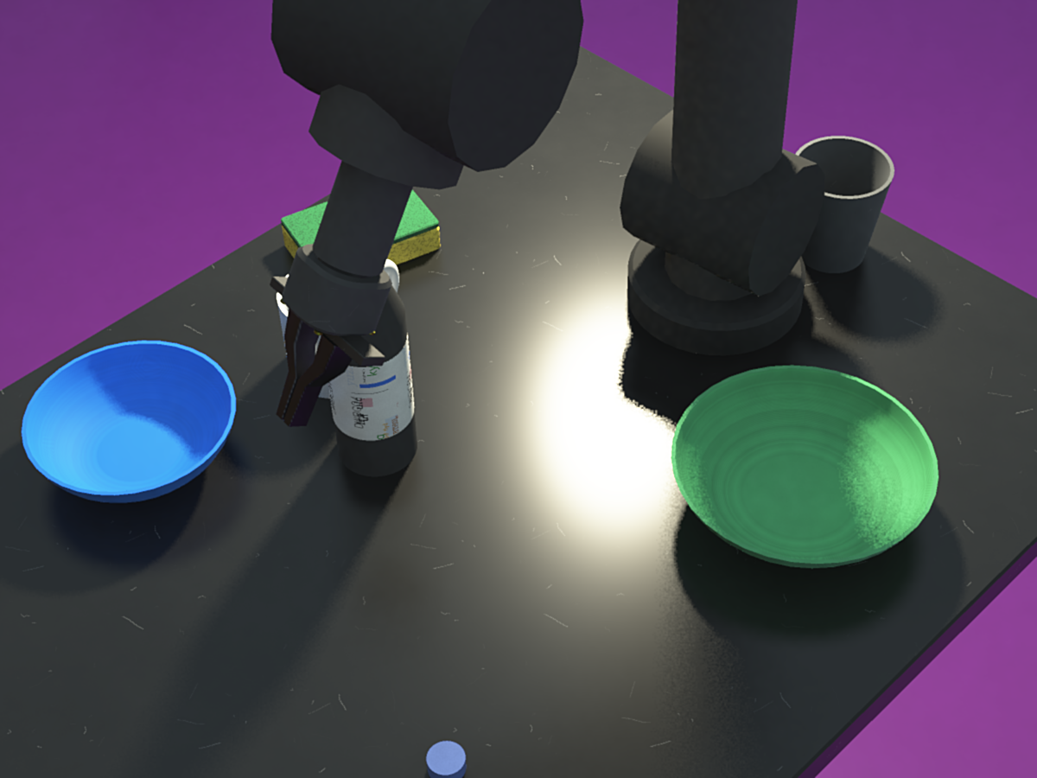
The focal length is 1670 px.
- the cup near [846, 215] to the cap near [446, 761] dist (meters): 0.56
- camera depth of the cup near [846, 215] (meters): 1.33
- the bowl near [804, 466] z-depth (meters): 1.24
- the cap near [446, 761] or the point at [223, 424] nearer camera: cap near [446, 761]
- larger camera distance the point at [783, 316] or the point at [173, 70]: point at [173, 70]
- estimated depth of the point at [855, 134] (meters): 2.96
